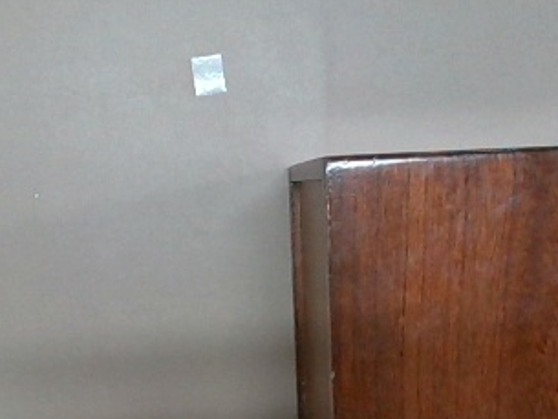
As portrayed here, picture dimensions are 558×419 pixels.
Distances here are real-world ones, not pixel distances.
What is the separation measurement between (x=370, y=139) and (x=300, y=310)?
0.154 metres

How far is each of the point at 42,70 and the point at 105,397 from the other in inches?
10.56

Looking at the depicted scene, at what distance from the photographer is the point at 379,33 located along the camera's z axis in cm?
58.0

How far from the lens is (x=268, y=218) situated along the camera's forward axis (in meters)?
0.575

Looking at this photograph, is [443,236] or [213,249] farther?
[213,249]

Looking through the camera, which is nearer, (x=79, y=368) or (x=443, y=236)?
(x=443, y=236)

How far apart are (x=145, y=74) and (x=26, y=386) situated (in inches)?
10.71

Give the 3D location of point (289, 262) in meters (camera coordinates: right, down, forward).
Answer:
(0.008, 0.044, 0.576)

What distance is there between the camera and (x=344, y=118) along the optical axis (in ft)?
1.900

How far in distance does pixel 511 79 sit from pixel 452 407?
0.312 m

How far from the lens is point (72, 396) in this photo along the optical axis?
56.3 cm

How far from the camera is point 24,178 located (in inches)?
21.90

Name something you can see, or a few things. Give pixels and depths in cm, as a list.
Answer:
- box [544, 383]: 38.0 cm

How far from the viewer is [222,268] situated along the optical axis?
572 millimetres

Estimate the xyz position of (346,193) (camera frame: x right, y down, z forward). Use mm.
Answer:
(34, -8, 367)

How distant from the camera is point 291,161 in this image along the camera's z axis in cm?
57.6

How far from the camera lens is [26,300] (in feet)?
1.832
